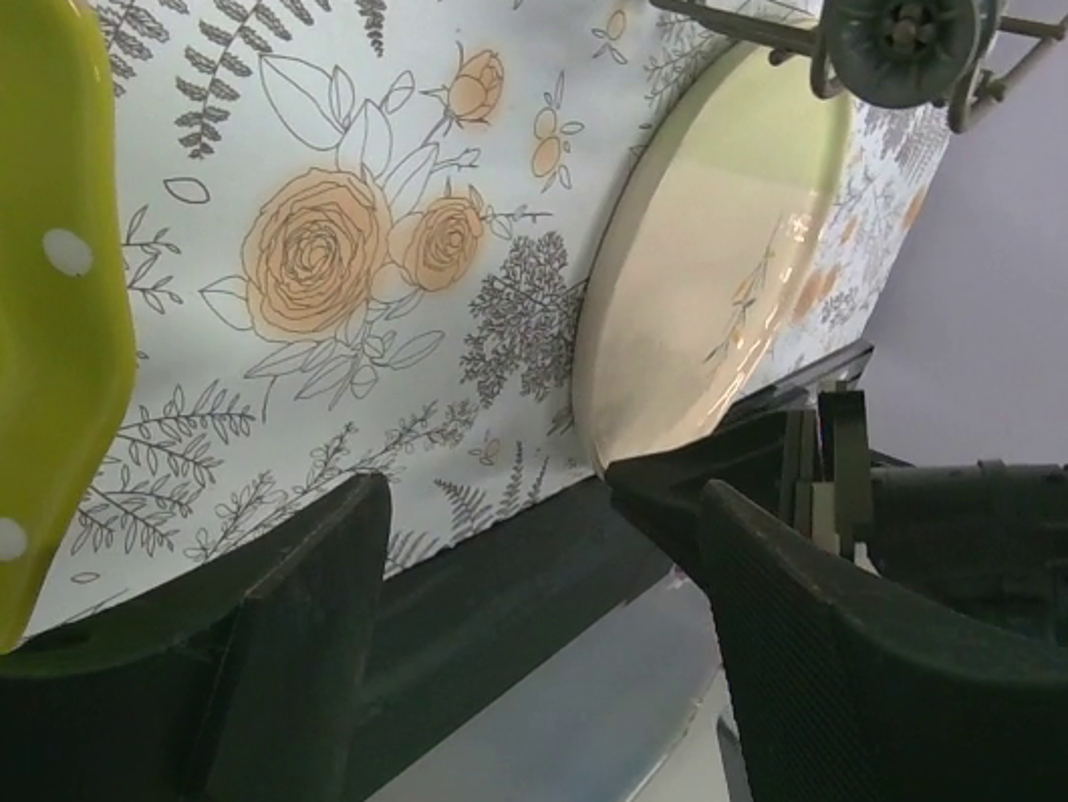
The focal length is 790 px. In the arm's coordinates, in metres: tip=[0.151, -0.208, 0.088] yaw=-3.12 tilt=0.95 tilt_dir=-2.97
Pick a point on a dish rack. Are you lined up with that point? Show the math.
Dish rack: pixel (907, 27)
Spot straight below the gripper: (288, 348)
Error right in the picture: about 0.103 m
Error up in the picture: about 0.061 m
Picture right, in the arm's axes = (cos(yaw), sin(yaw)) = (cos(-3.12), sin(-3.12)) = (-1.000, -0.022)
Picture up, in the arm's axes = (-sin(yaw), cos(yaw)) = (0.022, -1.000)
Move = error right * picture right + error up * picture up = 0.103 * (-1.000, -0.022) + 0.061 * (0.022, -1.000) = (-0.102, -0.063) m
Target = tip + move = (0.151, -0.208) + (-0.102, -0.063) = (0.049, -0.271) m
Length of the move = sqrt((-0.102)^2 + (-0.063)^2) = 0.120 m
Lined up (within 0.02 m)? 0.120 >= 0.02, so no
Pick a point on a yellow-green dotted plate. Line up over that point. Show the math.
Yellow-green dotted plate: pixel (25, 343)
Spot straight below the gripper: (288, 348)
Error right in the picture: about -0.050 m
Error up in the picture: about 0.041 m
Picture right, in the arm's axes = (cos(yaw), sin(yaw)) = (cos(-3.12), sin(-3.12)) = (-1.000, -0.022)
Picture up, in the arm's axes = (-sin(yaw), cos(yaw)) = (0.022, -1.000)
Move = error right * picture right + error up * picture up = -0.050 * (-1.000, -0.022) + 0.041 * (0.022, -1.000) = (0.051, -0.040) m
Target = tip + move = (0.151, -0.208) + (0.051, -0.040) = (0.202, -0.248) m
Length of the move = sqrt(0.051^2 + (-0.040)^2) = 0.065 m
Lined up before moving (within 0.02 m)? 0.065 >= 0.02, so no
